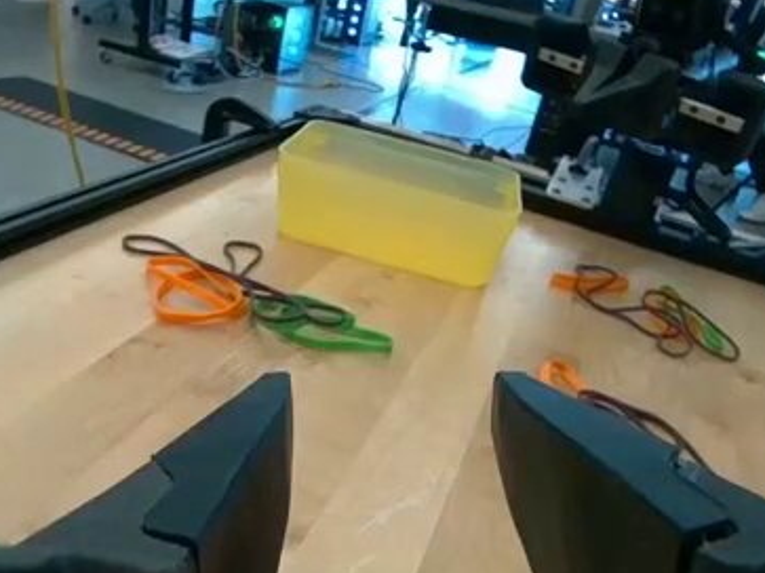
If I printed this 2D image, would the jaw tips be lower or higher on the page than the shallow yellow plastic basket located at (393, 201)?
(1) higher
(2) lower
2
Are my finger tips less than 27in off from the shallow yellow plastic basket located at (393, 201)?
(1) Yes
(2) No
1
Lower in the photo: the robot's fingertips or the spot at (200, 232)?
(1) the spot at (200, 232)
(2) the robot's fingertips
2
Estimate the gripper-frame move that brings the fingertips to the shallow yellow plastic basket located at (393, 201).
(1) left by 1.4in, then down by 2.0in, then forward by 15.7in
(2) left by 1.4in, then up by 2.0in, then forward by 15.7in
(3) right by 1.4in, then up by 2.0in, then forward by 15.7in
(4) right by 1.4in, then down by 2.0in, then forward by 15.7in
4
